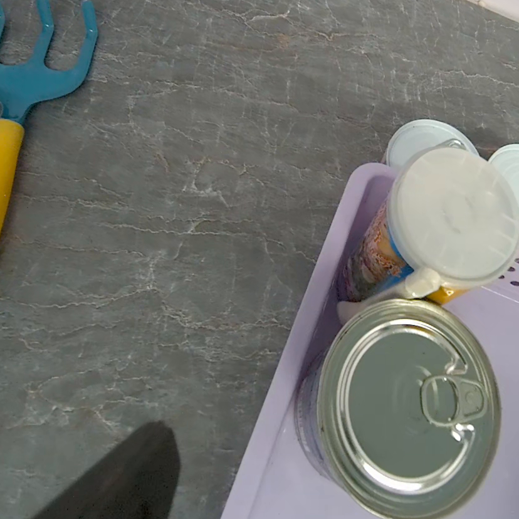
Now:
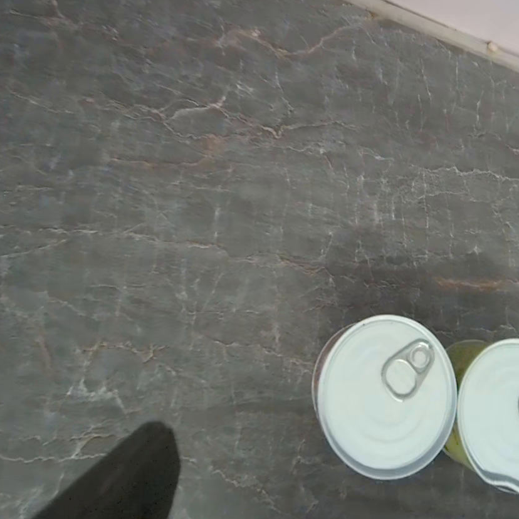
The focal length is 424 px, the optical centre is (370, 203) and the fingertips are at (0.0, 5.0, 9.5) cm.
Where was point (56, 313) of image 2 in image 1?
[171, 136]
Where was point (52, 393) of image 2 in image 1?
[171, 189]
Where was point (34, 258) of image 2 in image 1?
[153, 99]
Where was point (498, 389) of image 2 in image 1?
[511, 175]
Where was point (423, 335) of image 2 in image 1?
[456, 136]
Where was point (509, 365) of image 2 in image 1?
[518, 162]
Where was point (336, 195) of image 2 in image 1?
[376, 80]
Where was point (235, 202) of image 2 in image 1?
[301, 78]
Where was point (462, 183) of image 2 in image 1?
[469, 82]
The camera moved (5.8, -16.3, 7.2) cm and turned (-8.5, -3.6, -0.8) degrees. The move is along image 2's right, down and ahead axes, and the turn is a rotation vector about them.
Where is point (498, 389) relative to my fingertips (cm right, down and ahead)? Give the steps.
Same point in image 1: (511, 175)
Lens distortion: small
With the camera's turn undone = (511, 175) rotated by (8.5, 3.6, 0.8) degrees = (546, 112)
Shift in y = 112 - 389 = -277 px
Pixels from centre = 112 - 203 = -91 px
Depth = (focal length · move down - pixels from centre · move ahead) / shift = (424 · (-16.3) - (-91) · 7.2) / (-277) = (-6911.2 - (-655.2)) / (-277) = -6256 / (-277) = 22.6 cm
Right of the camera ≈ 6.8 cm
Down from the camera ≈ 9.3 cm
From the fingertips = (right, down, depth) - fingertips = (6.8, 9.3, 22.6) - (0.0, 5.0, 9.5) = (6.8, 4.3, 13.1) cm
Between the fingers? no
